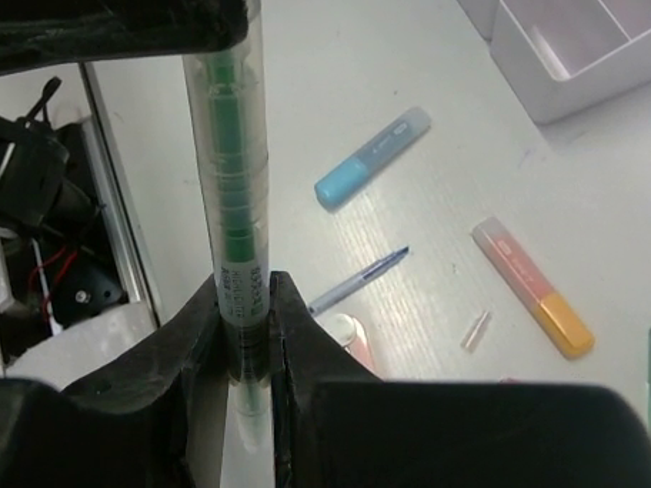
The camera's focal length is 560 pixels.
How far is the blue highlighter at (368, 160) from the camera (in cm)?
49.5
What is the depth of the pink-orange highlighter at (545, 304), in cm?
39.7
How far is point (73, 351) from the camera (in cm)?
48.4
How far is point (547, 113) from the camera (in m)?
0.448
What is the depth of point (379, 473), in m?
0.030
